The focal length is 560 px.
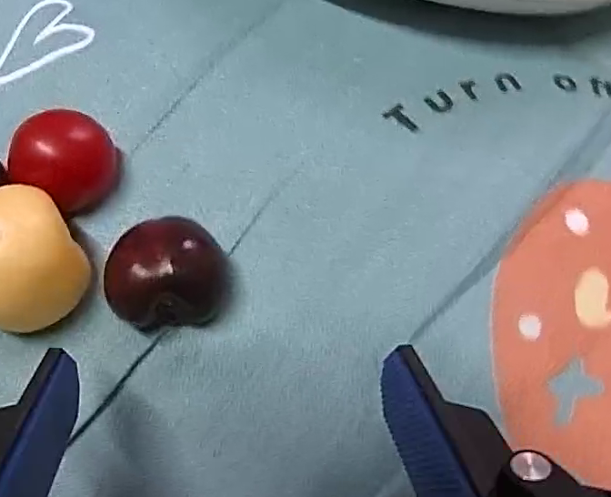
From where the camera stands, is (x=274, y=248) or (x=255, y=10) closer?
(x=274, y=248)

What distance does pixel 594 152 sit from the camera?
180 millimetres

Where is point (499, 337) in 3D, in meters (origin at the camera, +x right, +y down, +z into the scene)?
(0.055, 0.025, 0.149)

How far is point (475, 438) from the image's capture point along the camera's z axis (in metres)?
0.090

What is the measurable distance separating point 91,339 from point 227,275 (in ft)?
0.138

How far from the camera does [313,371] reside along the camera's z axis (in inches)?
5.63

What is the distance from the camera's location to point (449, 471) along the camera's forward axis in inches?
3.35

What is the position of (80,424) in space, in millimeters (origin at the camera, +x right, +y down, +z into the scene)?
(-57, 47, 133)

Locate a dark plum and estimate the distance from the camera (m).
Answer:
(165, 273), 0.132 m

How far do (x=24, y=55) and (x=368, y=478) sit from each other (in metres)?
0.189

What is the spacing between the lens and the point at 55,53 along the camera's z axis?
7.37 inches

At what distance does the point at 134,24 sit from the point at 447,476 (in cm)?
18.7

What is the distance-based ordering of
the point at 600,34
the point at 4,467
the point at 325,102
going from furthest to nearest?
the point at 600,34, the point at 325,102, the point at 4,467

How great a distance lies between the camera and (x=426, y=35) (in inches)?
7.90

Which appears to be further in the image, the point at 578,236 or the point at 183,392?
the point at 578,236

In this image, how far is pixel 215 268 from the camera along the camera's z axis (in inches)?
5.41

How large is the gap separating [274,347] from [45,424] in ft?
0.217

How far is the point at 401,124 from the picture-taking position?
18.0 centimetres
